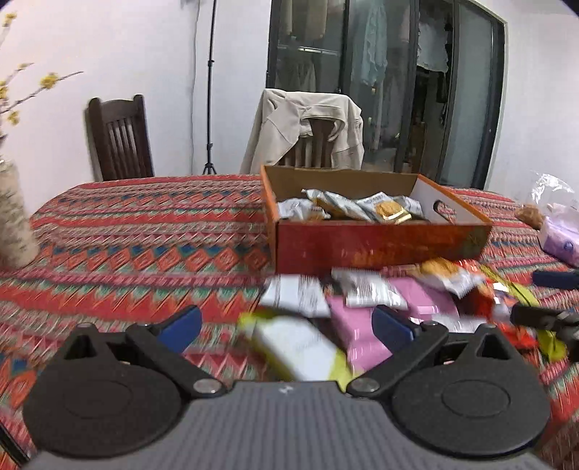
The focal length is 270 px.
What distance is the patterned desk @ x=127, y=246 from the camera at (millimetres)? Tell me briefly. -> Somewhere near 322 millimetres.
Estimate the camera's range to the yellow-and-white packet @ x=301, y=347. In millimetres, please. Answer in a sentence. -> The yellow-and-white packet @ x=301, y=347 sits about 187 millimetres away.
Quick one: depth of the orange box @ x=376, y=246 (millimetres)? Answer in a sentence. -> The depth is 288 millimetres.
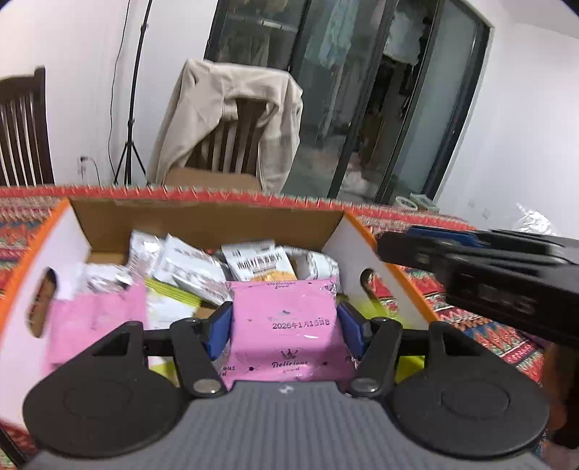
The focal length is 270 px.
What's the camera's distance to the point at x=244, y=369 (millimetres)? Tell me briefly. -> Looks like 116 millimetres.
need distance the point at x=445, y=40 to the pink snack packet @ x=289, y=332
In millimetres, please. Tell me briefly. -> Around 2579 millimetres.
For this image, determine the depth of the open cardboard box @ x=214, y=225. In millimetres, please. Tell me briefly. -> Roughly 277 millimetres.
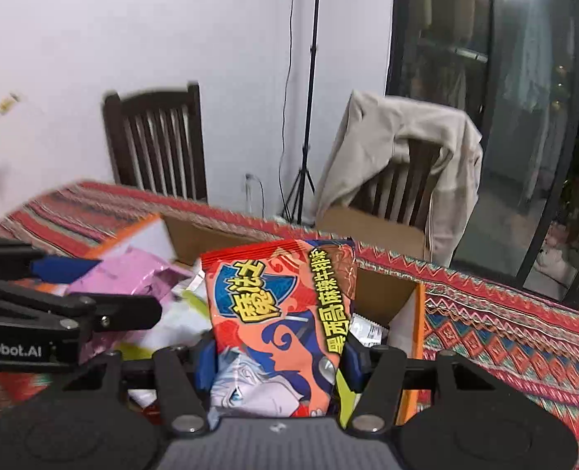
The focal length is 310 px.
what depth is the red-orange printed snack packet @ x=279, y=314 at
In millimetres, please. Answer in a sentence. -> It's about 125 millimetres away.
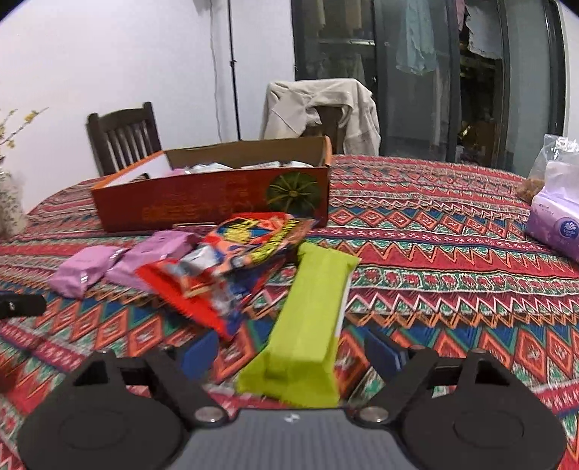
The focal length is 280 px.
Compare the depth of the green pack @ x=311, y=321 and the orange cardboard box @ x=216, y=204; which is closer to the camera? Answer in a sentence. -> The green pack is the nearer one.
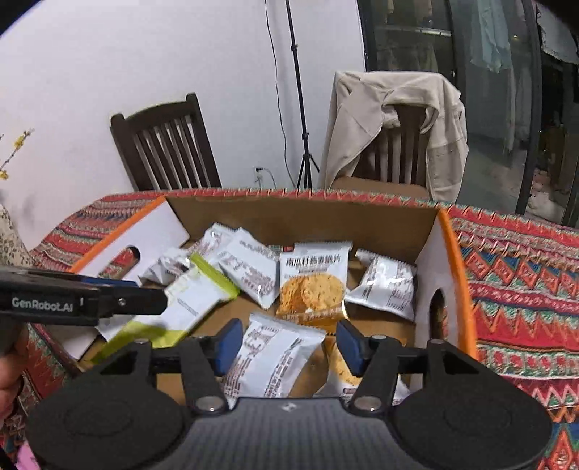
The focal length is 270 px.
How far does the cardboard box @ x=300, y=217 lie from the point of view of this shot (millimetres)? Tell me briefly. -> Somewhere near 264 millimetres.
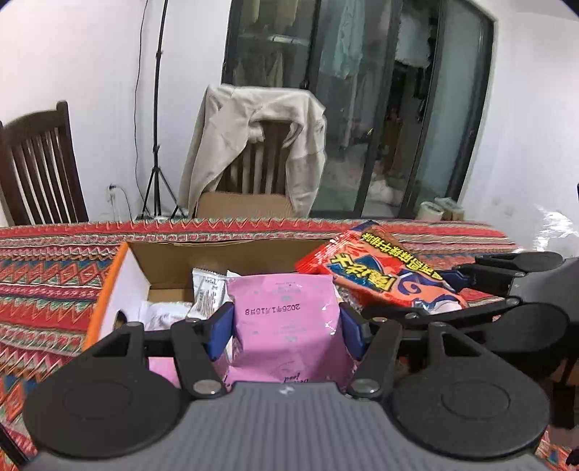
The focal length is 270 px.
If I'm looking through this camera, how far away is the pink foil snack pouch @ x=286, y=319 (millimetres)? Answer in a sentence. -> Its depth is about 127 millimetres.
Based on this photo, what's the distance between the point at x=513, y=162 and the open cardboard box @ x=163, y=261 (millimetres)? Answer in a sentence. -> That's roughly 2675 millimetres.
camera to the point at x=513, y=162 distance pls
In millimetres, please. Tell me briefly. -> Close to 1706 millimetres.
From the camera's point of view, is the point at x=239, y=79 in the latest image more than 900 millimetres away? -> yes
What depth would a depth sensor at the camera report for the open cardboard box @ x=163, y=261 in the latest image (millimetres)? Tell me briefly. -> 282 millimetres or so.
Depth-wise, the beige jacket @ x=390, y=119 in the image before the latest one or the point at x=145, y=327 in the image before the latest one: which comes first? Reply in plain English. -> The point at x=145, y=327 in the image before the latest one, by the look of it.
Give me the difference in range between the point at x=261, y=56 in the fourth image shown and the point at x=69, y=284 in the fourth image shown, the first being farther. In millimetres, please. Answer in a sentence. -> The gap is 1343 millimetres.
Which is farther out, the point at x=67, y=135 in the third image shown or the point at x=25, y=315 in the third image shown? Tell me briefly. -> Farther: the point at x=67, y=135 in the third image shown
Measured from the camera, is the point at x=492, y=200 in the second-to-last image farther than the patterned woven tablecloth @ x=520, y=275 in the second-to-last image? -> yes
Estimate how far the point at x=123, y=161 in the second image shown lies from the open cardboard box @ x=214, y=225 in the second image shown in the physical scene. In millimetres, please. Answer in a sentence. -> That's roughly 1474 millimetres.
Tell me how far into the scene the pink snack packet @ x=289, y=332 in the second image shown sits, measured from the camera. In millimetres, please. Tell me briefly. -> About 123 millimetres.
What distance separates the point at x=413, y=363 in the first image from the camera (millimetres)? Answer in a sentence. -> The depth is 67 millimetres.
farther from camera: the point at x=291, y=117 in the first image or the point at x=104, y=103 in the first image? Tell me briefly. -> The point at x=291, y=117 in the first image, by depth.
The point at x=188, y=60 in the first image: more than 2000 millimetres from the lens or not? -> no
